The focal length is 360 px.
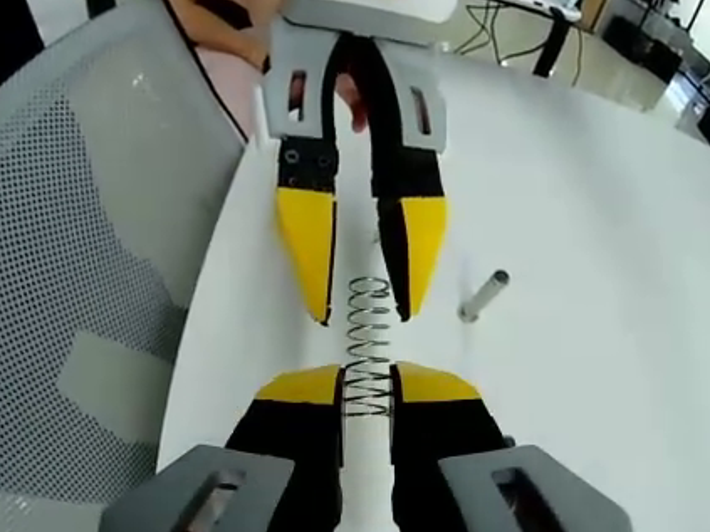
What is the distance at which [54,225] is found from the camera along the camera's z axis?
15.1cm

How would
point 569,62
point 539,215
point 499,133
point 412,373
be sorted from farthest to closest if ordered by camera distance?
point 569,62
point 499,133
point 539,215
point 412,373

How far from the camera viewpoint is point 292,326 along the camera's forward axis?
0.24 meters

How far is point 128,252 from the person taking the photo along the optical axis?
20.7cm

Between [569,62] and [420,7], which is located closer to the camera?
[420,7]

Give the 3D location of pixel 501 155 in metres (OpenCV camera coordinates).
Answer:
(0.162, -0.118, 0.355)

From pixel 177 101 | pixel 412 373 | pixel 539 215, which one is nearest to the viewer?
pixel 412 373

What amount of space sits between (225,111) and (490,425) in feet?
1.05

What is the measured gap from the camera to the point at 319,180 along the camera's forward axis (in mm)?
128

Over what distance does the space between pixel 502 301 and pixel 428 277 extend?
15.6cm

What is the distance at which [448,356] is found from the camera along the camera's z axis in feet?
0.78

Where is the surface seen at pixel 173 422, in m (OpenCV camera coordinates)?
(-0.113, 0.104, 0.191)

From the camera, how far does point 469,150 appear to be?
35.0cm

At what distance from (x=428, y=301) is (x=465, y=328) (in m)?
0.03

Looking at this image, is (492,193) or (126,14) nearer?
(126,14)

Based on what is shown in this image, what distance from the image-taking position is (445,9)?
121mm

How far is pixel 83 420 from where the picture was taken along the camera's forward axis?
6.35 inches

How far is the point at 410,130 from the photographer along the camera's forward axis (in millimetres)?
142

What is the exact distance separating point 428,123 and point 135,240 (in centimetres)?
20.2

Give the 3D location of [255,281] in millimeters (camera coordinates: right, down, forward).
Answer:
(-70, 12, 248)

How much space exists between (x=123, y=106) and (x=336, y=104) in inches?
9.29

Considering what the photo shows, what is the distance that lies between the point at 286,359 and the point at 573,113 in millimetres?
523

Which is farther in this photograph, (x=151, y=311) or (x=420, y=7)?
(x=151, y=311)
